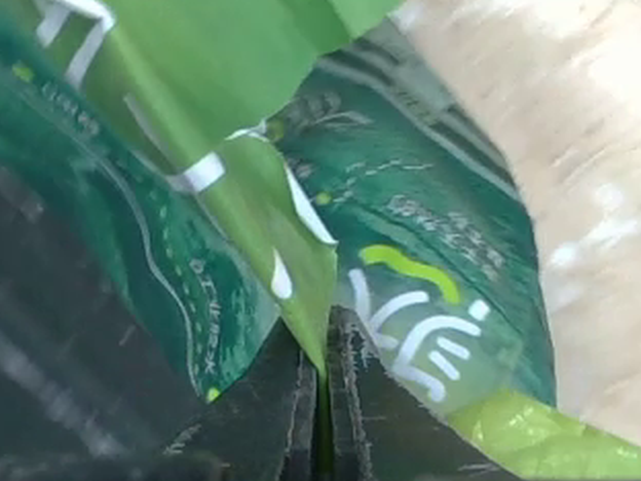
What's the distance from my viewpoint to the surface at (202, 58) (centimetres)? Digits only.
14.8

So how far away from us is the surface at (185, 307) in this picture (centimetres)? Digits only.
18.3

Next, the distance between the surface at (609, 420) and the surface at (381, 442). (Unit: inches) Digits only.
10.2

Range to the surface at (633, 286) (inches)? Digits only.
11.9

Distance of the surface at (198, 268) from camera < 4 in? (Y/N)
N.

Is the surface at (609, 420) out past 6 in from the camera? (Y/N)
Y.

